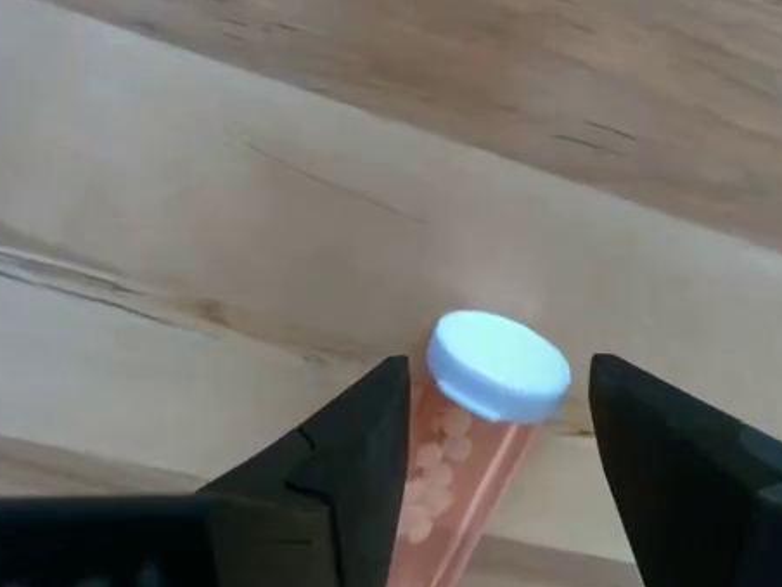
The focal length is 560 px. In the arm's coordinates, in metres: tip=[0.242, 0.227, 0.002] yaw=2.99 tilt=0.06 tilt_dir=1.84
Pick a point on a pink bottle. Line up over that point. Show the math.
Pink bottle: at (471, 437)
Going straight down, the gripper lands at: (510, 375)
Gap right in the picture: about -0.008 m
Gap up in the picture: about -0.016 m
Picture right, in the arm's axes = (cos(yaw), sin(yaw)) = (cos(2.99), sin(2.99)) = (-0.989, 0.151)
Picture up, in the arm's axes = (-sin(yaw), cos(yaw)) = (-0.151, -0.989)
Move = gap right * picture right + gap up * picture up = -0.008 * (-0.989, 0.151) + (-0.016) * (-0.151, -0.989) = (0.010, 0.015) m
Target = tip + move = (0.242, 0.227) + (0.010, 0.015) = (0.252, 0.242) m
Distance to move = sqrt(0.010^2 + 0.015^2) = 0.018 m
Already lined up (within 0.02 m)? 0.018 < 0.02, so yes
